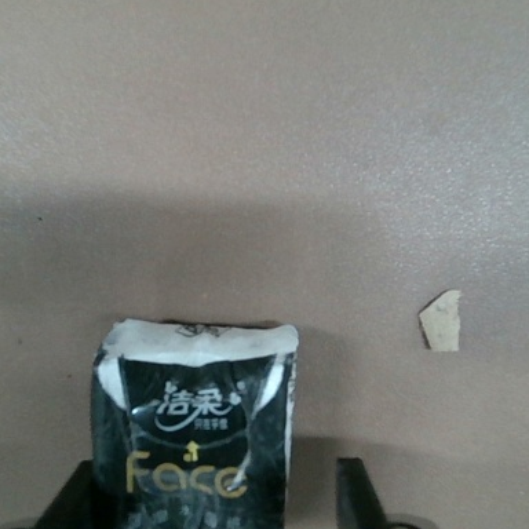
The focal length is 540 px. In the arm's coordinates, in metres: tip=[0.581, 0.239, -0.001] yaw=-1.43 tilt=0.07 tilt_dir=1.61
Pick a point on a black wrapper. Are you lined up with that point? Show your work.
Black wrapper: at (194, 463)
Going straight down, the gripper lands at: (221, 479)
Offset right in the image ≈ -0.002 m
Offset up in the image ≈ 0.021 m
Image right, in the arm's axes = (cos(yaw), sin(yaw)) = (cos(-1.43), sin(-1.43)) = (0.140, -0.990)
Image up, in the arm's axes = (-sin(yaw), cos(yaw)) = (0.990, 0.140)
Move = offset right * image right + offset up * image up = -0.002 * (0.140, -0.990) + 0.021 * (0.990, 0.140) = (0.021, 0.005) m
New position = tip + move = (0.581, 0.239) + (0.021, 0.005) = (0.602, 0.244) m
Length of the move = sqrt(0.021^2 + 0.005^2) = 0.022 m
Lined up (within 0.02 m)? 0.022 >= 0.02, so no
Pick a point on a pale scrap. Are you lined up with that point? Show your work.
Pale scrap: at (440, 320)
Going straight down, the gripper lands at: (221, 479)
Offset right in the image ≈ 0.065 m
Offset up in the image ≈ 0.049 m
Image right, in the arm's axes = (cos(yaw), sin(yaw)) = (cos(-1.43), sin(-1.43)) = (0.140, -0.990)
Image up, in the arm's axes = (-sin(yaw), cos(yaw)) = (0.990, 0.140)
Move = offset right * image right + offset up * image up = 0.065 * (0.140, -0.990) + 0.049 * (0.990, 0.140) = (0.058, -0.057) m
New position = tip + move = (0.581, 0.239) + (0.058, -0.057) = (0.639, 0.182) m
Length of the move = sqrt(0.058^2 + (-0.057)^2) = 0.081 m
Lined up (within 0.02 m)? 0.081 >= 0.02, so no
